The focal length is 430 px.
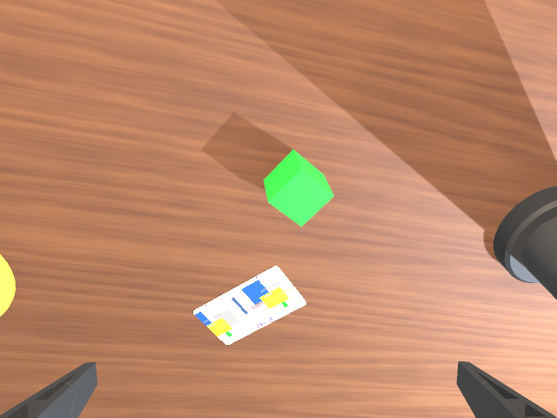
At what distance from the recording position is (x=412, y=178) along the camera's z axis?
0.327 meters

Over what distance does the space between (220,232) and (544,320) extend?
348 mm

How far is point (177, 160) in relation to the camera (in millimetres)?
294

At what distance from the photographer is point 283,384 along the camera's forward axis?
437 millimetres

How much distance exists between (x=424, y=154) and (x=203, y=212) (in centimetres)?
17.0

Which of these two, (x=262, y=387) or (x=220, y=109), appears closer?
(x=220, y=109)

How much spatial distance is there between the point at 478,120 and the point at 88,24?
0.264m

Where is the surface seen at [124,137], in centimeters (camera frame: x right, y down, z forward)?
(-10.2, -4.7, 28.1)

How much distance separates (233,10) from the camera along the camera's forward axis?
250 millimetres

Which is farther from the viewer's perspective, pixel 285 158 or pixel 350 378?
pixel 350 378

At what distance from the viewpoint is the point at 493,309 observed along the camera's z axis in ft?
1.373

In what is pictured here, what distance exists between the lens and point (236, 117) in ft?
0.932

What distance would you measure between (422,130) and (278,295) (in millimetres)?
180

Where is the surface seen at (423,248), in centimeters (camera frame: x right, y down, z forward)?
(12.4, 3.4, 36.5)

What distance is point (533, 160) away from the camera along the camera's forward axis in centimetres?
33.3

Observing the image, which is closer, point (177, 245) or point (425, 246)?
point (177, 245)

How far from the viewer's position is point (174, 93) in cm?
27.0
